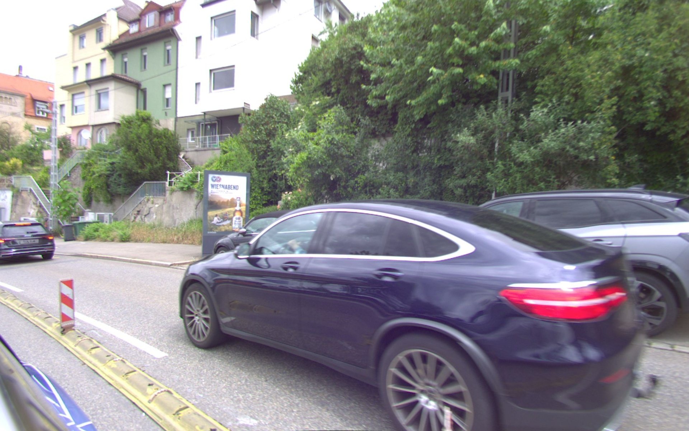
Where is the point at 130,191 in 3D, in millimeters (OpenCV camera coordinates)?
(-13075, -1406, 22450)

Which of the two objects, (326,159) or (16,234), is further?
(16,234)

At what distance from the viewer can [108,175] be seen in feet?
74.5

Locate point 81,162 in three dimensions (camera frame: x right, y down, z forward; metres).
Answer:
(-18.82, -3.72, 26.20)

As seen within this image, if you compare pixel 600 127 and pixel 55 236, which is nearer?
pixel 600 127

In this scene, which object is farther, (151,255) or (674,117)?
(151,255)

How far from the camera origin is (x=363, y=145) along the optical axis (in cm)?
1008

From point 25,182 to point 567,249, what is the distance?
3504cm

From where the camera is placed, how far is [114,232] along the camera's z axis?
62.6 ft

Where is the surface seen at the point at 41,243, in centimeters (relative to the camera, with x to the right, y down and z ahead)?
(-984, 94, 1184)

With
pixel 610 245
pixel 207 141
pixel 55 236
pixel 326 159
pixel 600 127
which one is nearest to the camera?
pixel 610 245

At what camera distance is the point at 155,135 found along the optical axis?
21.7 metres

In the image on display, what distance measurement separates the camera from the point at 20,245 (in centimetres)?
1142

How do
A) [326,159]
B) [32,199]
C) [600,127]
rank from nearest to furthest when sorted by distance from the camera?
[600,127]
[326,159]
[32,199]

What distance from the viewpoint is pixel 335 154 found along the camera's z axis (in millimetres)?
9547

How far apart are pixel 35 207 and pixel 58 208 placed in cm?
498

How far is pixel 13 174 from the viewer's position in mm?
30092

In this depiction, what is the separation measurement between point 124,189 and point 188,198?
6.68 m

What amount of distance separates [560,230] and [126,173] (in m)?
24.0

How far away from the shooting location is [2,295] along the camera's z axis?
263 inches

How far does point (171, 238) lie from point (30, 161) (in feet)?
94.6

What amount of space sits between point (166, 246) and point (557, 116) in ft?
45.8

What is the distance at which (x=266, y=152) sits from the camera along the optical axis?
1534 centimetres
